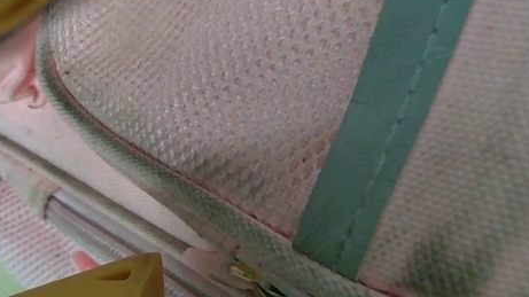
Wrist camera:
wrist view, how much up or down to line the jaws with the bag at (264,10) (centimeters)?
Estimate: 5.2cm up.
What is the forward (approach-axis) distance from the jaw tips to the bag at (264,10) (centimeters)?
Around 1.1cm forward.
What's the sideways correction so the jaws line up with the bag at (264,10) (centimeters)?
It's 0.6cm to the right.
